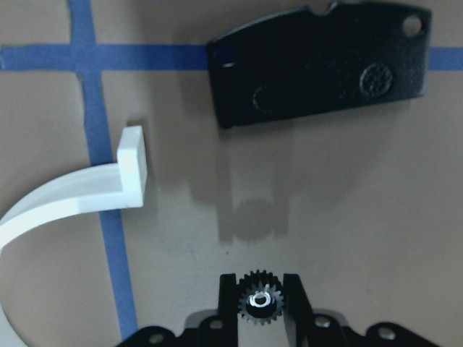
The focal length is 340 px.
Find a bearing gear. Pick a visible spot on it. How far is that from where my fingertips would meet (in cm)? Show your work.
Where the fingertips would meet: at (259, 295), depth ≈ 16.0 cm
Bearing gear: at (261, 289), depth ≈ 14.6 cm
Forward = object depth − fingertip depth = 14.6 − 16.0 = -1.4 cm
Right of the fingertips ≈ 0.0 cm
Down from the fingertips ≈ -0.7 cm
Straight-line distance = √(forward² + right² + down²) = √((-1.4)² + 0.0² + (-0.7)²) = 1.6 cm
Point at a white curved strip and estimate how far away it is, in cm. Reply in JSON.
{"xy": [106, 187], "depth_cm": 13.4}
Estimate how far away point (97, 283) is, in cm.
17.7
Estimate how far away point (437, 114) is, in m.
0.160
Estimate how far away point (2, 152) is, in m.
0.143
